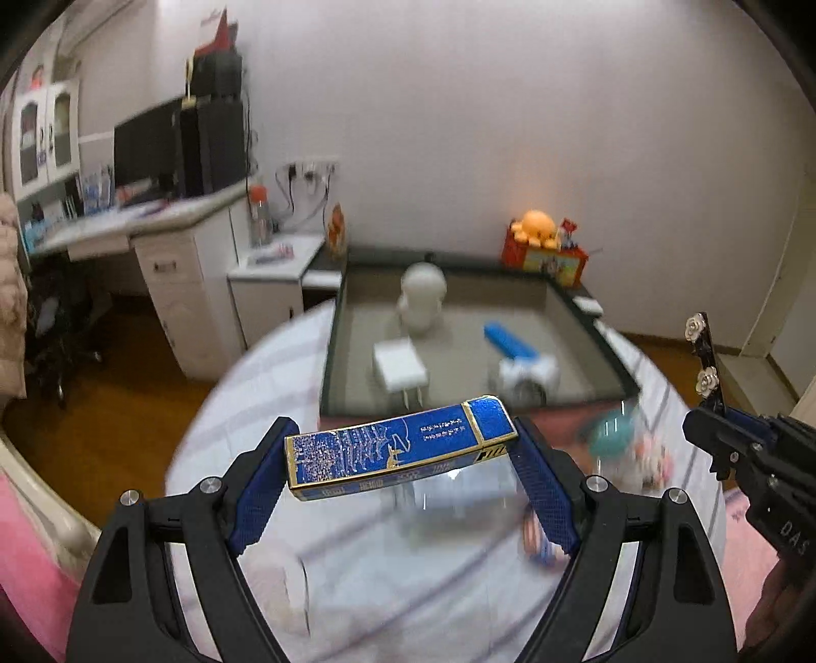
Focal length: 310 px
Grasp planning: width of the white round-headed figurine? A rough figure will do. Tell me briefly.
Close to 5 cm.
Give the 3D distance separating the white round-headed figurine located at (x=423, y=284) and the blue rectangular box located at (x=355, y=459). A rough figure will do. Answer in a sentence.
They're about 26 cm apart.
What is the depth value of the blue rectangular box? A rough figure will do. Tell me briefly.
Estimated at 9 cm.
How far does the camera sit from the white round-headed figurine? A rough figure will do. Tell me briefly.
33 cm from the camera.
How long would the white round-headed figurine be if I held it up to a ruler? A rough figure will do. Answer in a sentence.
It's about 8 cm long.
